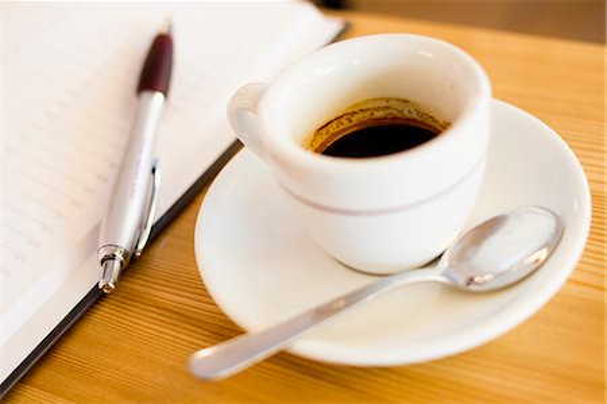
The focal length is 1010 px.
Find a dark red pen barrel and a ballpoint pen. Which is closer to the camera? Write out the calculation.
Dark red pen barrel: pixel (158, 66), depth: about 42.2 cm
Ballpoint pen: pixel (138, 172), depth: about 37.2 cm
Depths: 37.2 < 42.2
Answer: ballpoint pen
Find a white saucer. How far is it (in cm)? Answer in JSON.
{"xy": [409, 315], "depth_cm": 29.8}
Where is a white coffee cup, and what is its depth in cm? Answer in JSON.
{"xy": [382, 185], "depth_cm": 27.7}
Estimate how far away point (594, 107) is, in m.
0.382
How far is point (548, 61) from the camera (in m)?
0.412
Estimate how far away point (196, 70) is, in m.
0.446
